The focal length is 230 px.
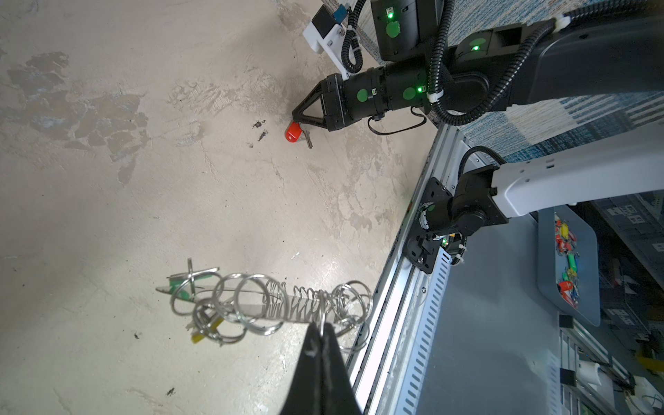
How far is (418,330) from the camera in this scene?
402 millimetres

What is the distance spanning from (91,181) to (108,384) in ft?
0.654

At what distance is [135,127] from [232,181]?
131 millimetres

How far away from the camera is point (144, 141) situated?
0.978 feet

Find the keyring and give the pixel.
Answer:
(285,302)

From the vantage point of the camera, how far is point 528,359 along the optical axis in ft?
1.654

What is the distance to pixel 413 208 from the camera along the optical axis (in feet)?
1.578

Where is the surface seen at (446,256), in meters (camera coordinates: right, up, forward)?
(0.266, -0.110, 0.483)

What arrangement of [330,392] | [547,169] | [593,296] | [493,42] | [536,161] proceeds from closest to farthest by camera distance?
1. [330,392]
2. [493,42]
3. [547,169]
4. [536,161]
5. [593,296]

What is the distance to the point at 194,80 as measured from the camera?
35.0 centimetres

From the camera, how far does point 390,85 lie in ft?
0.973

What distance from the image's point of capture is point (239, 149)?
35.1 cm

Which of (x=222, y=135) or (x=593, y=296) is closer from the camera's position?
(x=222, y=135)

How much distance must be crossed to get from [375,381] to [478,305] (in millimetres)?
290

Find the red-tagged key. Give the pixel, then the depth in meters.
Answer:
(294, 132), 0.392 meters

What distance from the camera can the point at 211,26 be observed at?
388 millimetres

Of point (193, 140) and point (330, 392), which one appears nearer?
point (330, 392)

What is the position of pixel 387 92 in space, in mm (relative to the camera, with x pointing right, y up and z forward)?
(89, 131, 301)

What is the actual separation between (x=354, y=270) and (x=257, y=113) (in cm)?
28.7
